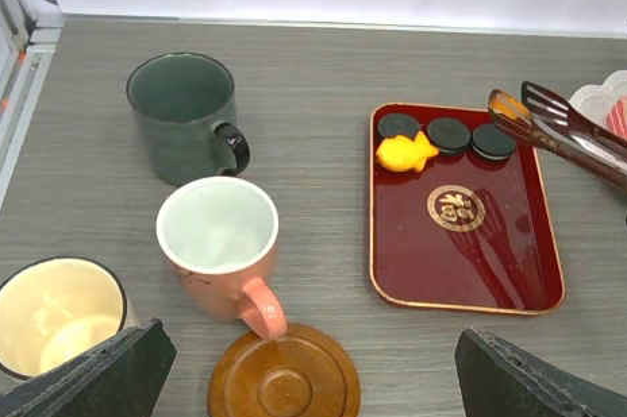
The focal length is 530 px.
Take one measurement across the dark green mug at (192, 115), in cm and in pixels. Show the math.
Real size: about 8.0 cm
Edge pixels: (140, 128), (234, 106)
Apparent size = sqrt((234 - 140)^2 + (128 - 106)^2) = 97 px
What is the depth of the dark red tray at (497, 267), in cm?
49.7
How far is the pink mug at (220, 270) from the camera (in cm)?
40.3
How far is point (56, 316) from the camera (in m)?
0.378
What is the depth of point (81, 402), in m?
0.099
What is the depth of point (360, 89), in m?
0.586
